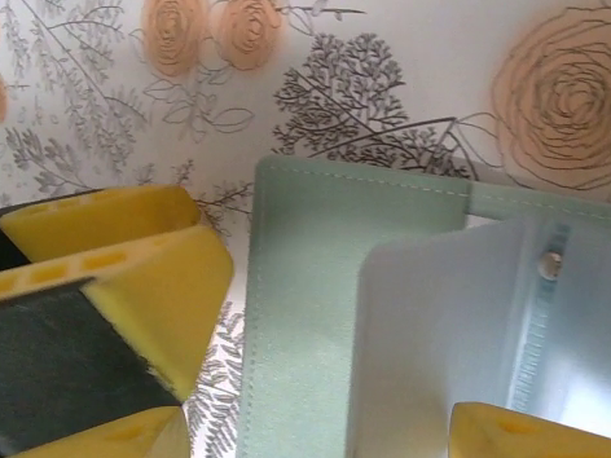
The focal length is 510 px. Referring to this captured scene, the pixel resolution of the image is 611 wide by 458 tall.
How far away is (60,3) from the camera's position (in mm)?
244

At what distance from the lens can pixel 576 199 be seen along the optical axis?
110mm

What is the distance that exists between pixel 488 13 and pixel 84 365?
0.389ft

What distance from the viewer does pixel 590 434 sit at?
0.243ft

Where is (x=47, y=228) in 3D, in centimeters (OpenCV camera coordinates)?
(-8.5, 0.0, 16.7)

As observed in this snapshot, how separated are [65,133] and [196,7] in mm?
115

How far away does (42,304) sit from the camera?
9.5 centimetres

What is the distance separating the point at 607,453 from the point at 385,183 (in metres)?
0.086

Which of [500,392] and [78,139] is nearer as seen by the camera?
[500,392]

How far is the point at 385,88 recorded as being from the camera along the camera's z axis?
139 millimetres

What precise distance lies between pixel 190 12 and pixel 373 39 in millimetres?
81

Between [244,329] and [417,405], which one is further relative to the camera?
[244,329]

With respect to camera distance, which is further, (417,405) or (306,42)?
(306,42)

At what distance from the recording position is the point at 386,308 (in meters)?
0.096

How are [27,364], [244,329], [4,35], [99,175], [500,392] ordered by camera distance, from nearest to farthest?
[27,364] → [500,392] → [244,329] → [99,175] → [4,35]

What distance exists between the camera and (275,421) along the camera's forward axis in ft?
0.580

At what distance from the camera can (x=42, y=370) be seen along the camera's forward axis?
9.7 cm

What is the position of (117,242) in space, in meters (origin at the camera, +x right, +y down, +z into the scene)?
(-0.065, 0.005, 0.176)

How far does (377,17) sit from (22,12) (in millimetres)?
223

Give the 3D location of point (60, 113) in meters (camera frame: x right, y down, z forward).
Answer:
(-0.124, -0.059, 0.257)

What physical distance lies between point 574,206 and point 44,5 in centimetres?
26.1

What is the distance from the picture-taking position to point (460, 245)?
0.101 metres

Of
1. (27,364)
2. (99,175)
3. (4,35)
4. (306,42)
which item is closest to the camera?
(27,364)
